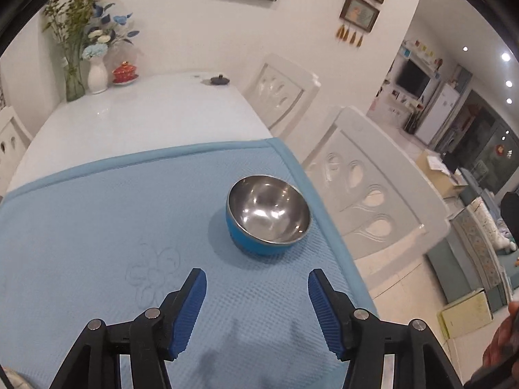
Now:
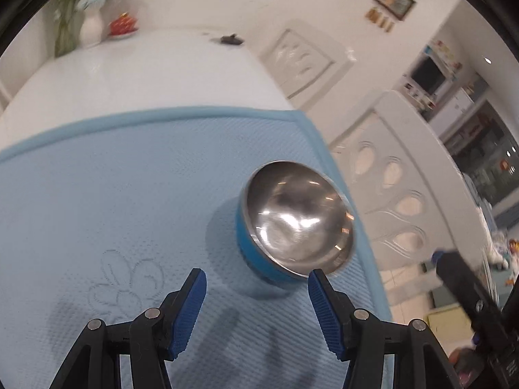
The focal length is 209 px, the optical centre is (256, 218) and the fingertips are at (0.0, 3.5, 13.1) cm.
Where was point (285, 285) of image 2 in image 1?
[268, 262]
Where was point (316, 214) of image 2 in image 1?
[282, 207]
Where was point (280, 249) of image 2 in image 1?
[259, 235]
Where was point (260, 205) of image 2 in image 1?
[241, 206]
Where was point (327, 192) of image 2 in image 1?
[287, 193]
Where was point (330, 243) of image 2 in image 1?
[291, 225]
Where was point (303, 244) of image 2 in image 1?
[275, 228]
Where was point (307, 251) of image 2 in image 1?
[278, 233]
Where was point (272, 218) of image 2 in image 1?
[250, 214]
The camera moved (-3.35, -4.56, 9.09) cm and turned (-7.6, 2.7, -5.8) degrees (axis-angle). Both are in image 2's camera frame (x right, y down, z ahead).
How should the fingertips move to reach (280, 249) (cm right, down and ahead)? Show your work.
In image 1: (259, 235)
Lens distortion: small
Corrected for the turn = (259, 235) rotated by (7.6, -2.7, 5.8) degrees = (249, 207)
Disparity in y = 207 − 249 = -42 px
Pixels from centre = 207 − 218 = -11 px
Depth = (focal length × move down − pixels from centre × move ahead) / disparity = (209 × (-4.56) − (-11) × 9.09) / (-42) = (-953.04 − (-99.99)) / (-42) = -853.05 / (-42) = 20.3 cm
Right of the camera = (x − centre x) × depth / focal length = (280 − 256) × 20.3 / 209 = 2.3 cm
Down from the camera = (y − centre y) × depth / focal length = (249 − 218) × 20.3 / 209 = 3.0 cm
Offset = (right, down, depth) − fingertips = (2.3, 3.0, 20.3) − (0.0, 3.5, 13.1) = (2.3, -0.5, 7.2) cm
Would the fingertips close on that exact spot? no
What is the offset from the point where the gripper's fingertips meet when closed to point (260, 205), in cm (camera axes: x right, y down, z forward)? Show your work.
In image 1: (241, 206)
Lens distortion: small
Corrected for the turn = (241, 206) rotated by (7.6, -2.7, 5.8) degrees = (233, 176)
Disparity in y = 176 − 205 = -29 px
Pixels from centre = 176 − 218 = -42 px
Depth = (focal length × move down − pixels from centre × move ahead) / disparity = (209 × (-4.56) − (-42) × 9.09) / (-29) = (-953.04 − (-381.78)) / (-29) = -571.26 / (-29) = 19.7 cm
Right of the camera = (x − centre x) × depth / focal length = (260 − 256) × 19.7 / 209 = 0.4 cm
Down from the camera = (y − centre y) × depth / focal length = (205 − 218) × 19.7 / 209 = -1.2 cm
Offset = (right, down, depth) − fingertips = (0.4, -1.2, 19.7) − (0.0, 3.5, 13.1) = (0.4, -4.7, 6.6) cm
Would the fingertips close on that exact spot? no
